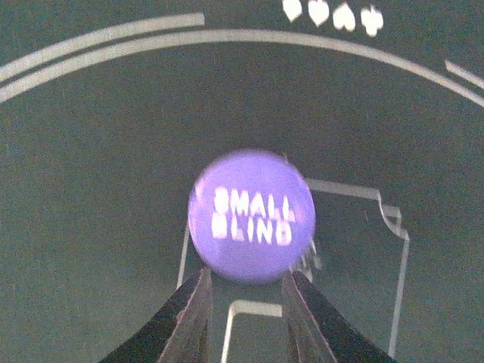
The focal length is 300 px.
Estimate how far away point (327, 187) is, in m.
0.11
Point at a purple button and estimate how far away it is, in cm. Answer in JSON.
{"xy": [252, 218], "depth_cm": 11.0}
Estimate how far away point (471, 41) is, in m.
0.12
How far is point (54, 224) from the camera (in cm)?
10.7
